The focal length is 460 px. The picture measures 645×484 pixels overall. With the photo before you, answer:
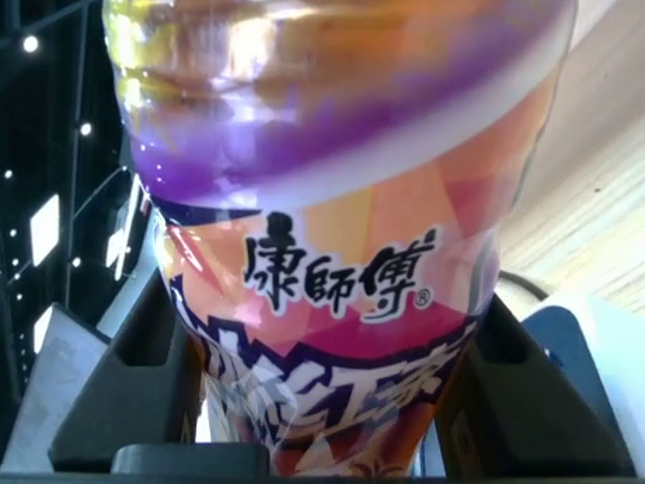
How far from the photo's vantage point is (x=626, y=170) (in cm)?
26.5

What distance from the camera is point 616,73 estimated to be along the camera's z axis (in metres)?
0.316

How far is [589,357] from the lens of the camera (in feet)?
0.401

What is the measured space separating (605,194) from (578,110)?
0.094m

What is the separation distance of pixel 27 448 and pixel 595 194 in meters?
0.948

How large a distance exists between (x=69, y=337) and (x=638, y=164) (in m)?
0.758

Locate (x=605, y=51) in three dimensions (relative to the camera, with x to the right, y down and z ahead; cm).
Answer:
(19.6, -13.4, 34.0)

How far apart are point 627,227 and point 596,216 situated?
2.5 centimetres

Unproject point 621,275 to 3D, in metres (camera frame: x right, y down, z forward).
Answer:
(0.143, 0.016, 0.236)

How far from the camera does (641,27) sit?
314mm

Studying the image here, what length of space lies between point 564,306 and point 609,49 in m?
0.283

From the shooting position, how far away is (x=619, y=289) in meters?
0.234

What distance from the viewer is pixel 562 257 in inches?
11.07

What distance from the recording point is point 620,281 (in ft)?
0.770

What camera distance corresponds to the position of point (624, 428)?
0.365ft

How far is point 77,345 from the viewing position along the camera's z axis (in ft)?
2.323

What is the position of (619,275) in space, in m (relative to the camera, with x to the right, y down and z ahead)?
(0.143, 0.016, 0.237)
